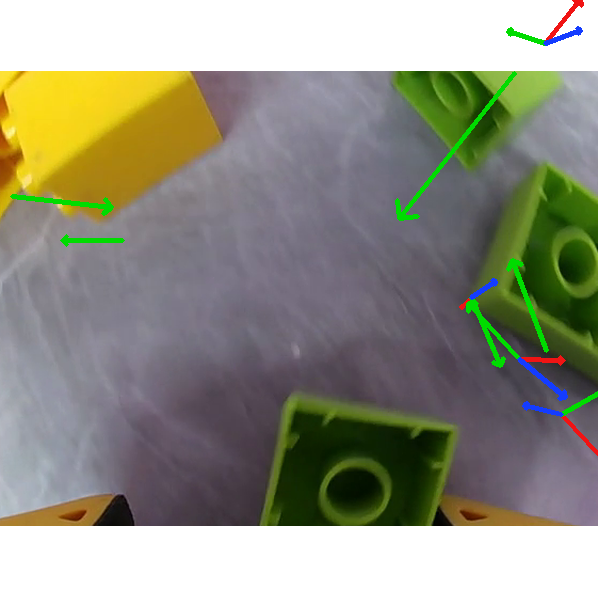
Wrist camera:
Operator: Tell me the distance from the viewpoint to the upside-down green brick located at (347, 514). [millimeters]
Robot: Approximately 77 mm.
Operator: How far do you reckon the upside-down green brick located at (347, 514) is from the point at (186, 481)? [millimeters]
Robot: About 41 mm apart.
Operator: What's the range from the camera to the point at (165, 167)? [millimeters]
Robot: Close to 102 mm.
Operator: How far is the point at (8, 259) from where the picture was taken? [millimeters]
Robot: Roughly 107 mm.
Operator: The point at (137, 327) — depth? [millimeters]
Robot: Maybe 103 mm.
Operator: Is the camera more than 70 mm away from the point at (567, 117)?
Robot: Yes.
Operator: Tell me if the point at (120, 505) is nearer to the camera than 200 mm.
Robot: Yes.
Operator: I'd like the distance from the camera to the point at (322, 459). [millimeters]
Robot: Somewhere near 86 mm.
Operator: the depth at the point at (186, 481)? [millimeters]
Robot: Its depth is about 98 mm.
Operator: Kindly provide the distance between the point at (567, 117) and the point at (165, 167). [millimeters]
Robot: My estimate is 113 mm.
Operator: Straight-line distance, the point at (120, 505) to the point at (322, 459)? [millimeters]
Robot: About 44 mm apart.
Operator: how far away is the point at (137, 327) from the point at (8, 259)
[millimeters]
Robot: 47 mm
